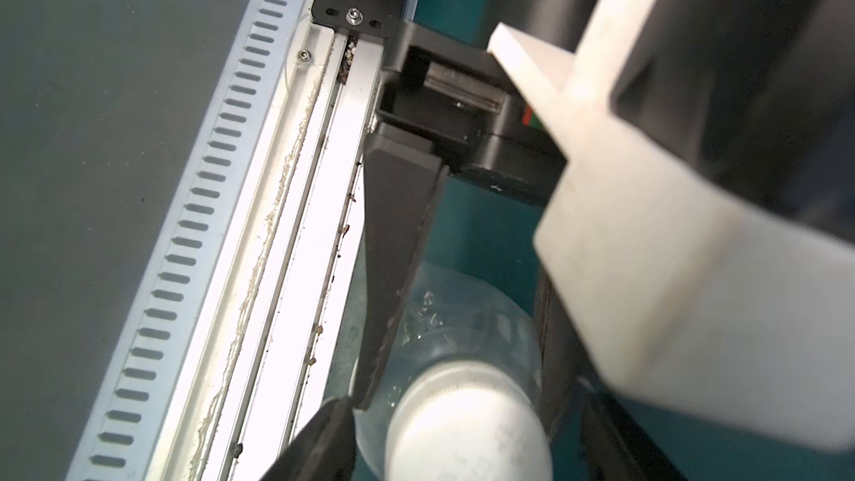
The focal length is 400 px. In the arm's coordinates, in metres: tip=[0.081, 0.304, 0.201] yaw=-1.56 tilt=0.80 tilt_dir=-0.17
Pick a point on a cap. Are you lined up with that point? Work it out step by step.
Cap: pixel (466, 464)
Where the gripper would land, going straight down: (463, 423)
Offset right in the picture ~ -0.001 m
Offset up in the picture ~ -0.006 m
Picture right, in the arm's axes = (cos(yaw), sin(yaw)) = (cos(-1.56), sin(-1.56)) = (0.011, -1.000)
Picture up, in the arm's axes = (-sin(yaw), cos(yaw)) = (1.000, 0.011)
Move = offset right * picture right + offset up * picture up = -0.001 * (0.011, -1.000) + (-0.006) * (1.000, 0.011) = (-0.006, 0.001) m
Target = tip + move = (0.081, 0.304) + (-0.006, 0.001) = (0.075, 0.305) m
Distance to move = sqrt((-0.006)**2 + 0.001**2) = 0.006 m
Lined up (within 0.02 m)? 0.006 < 0.02, so yes
